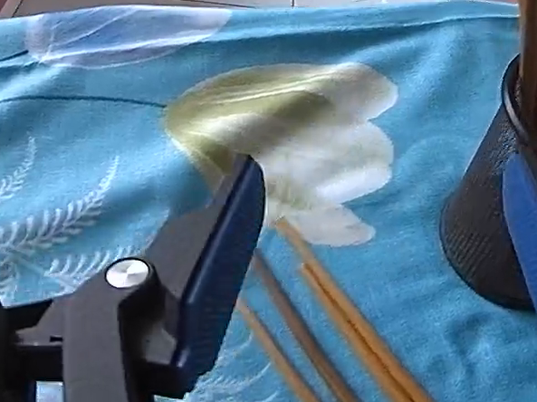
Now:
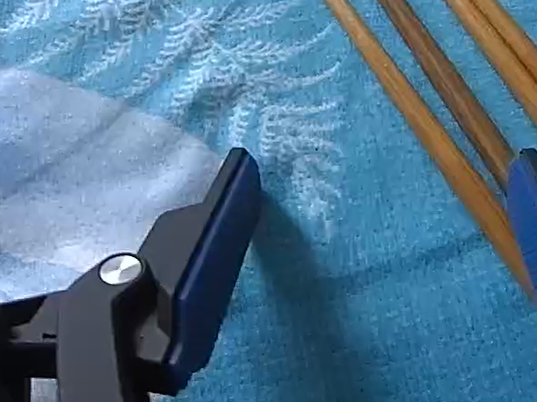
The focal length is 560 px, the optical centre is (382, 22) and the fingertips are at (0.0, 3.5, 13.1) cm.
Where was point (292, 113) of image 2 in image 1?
out of view
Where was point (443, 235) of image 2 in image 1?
out of view
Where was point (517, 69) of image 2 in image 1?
[397, 392]
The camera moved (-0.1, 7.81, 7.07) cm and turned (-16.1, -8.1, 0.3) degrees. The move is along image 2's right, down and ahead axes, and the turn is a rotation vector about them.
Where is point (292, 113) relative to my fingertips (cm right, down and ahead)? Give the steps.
Match in image 1: out of view, so can't triangulate
Depth ≈ 13.7 cm
Right of the camera = (x - centre x) × depth / focal length = (292 - 382) × 13.7 / 560 = -2.2 cm
Down from the camera = (y - centre y) × depth / focal length = (113 - 22) × 13.7 / 560 = 2.2 cm
Offset = (right, down, depth) - fingertips = (-2.2, 2.2, 13.7) - (0.0, 3.5, 13.1) = (-2.2, -1.3, 0.6) cm
Would the fingertips close on that exact spot? maybe
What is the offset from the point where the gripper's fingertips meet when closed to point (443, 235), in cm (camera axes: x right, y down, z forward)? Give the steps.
Match in image 1: out of view, so can't triangulate
Depth ≈ 12.3 cm
Right of the camera ≈ 1.4 cm
Down from the camera ≈ 5.0 cm
Offset = (right, down, depth) - fingertips = (1.4, 5.0, 12.3) - (0.0, 3.5, 13.1) = (1.4, 1.5, -0.8) cm
Would the fingertips close on that exact spot? maybe
